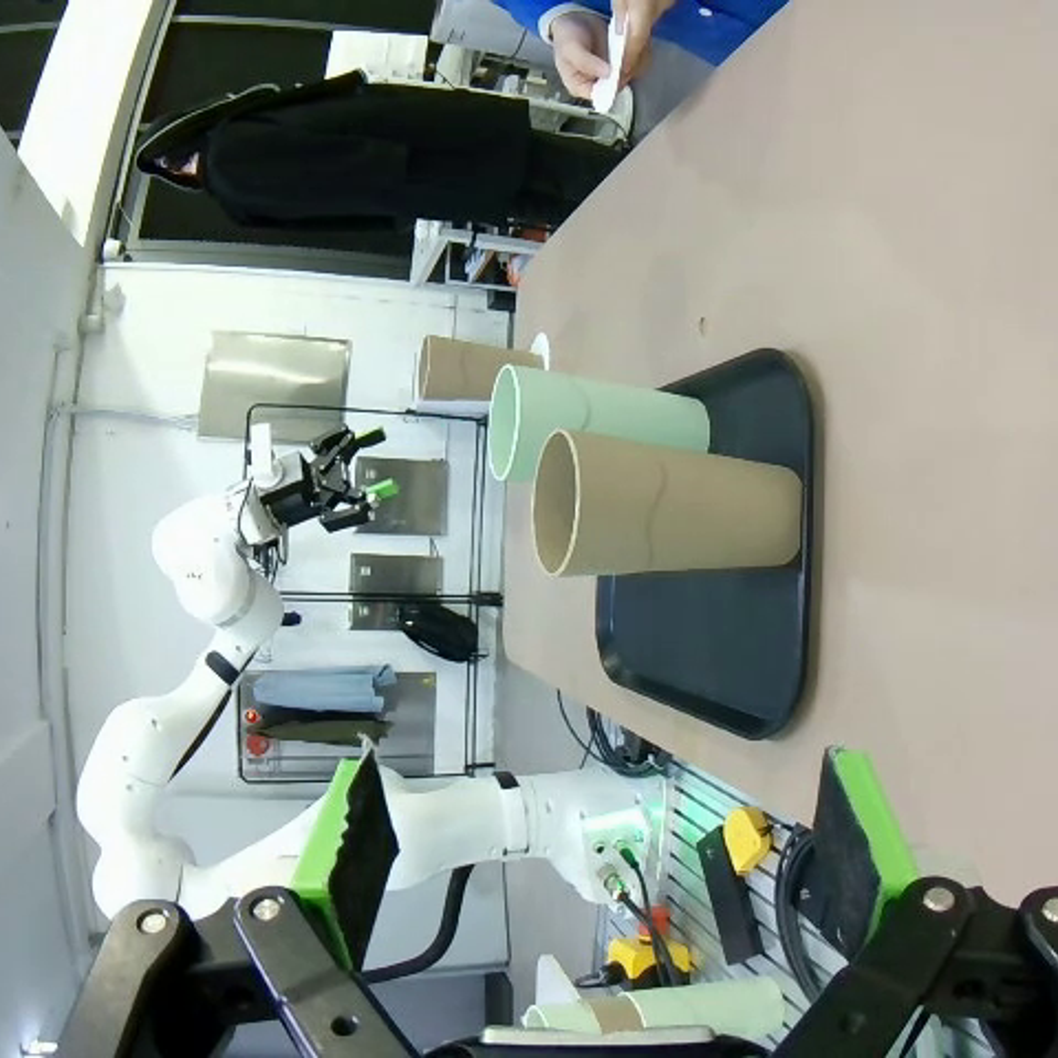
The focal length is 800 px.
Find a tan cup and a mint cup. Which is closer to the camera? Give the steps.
Tan cup: pixel (618, 505), depth ≈ 43.1 cm
Mint cup: pixel (534, 402), depth ≈ 54.5 cm
Comparison: 43.1 < 54.5
Closer to the camera: tan cup
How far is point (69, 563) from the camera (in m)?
3.65
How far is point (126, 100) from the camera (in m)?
3.37
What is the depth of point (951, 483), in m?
0.38
